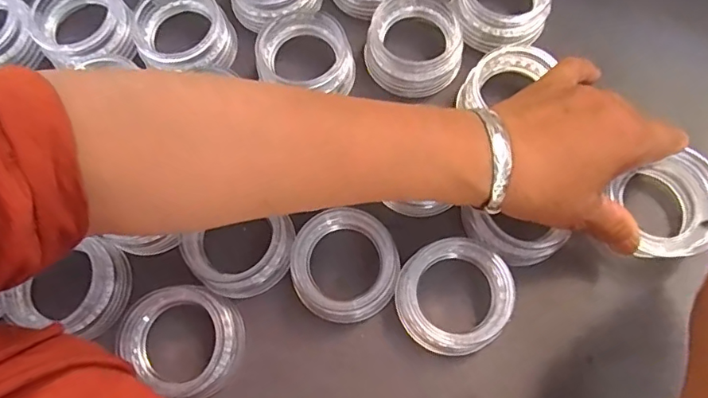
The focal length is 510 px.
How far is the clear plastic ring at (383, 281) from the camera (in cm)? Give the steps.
Edges: (345, 207), (345, 324)
Actual size ≈ 7.1 cm
Apparent size = 324 - 207 = 117 px
Distance from the camera = focal length × actual size / apparent size = 510 × 7.1 / 117 = 30.9 cm
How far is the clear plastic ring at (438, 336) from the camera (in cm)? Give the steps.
Edges: (394, 296), (515, 296)
Actual size ≈ 7.2 cm
Apparent size = 515 - 394 = 121 px
Distance from the camera = focal length × actual size / apparent size = 510 × 7.2 / 121 = 30.3 cm
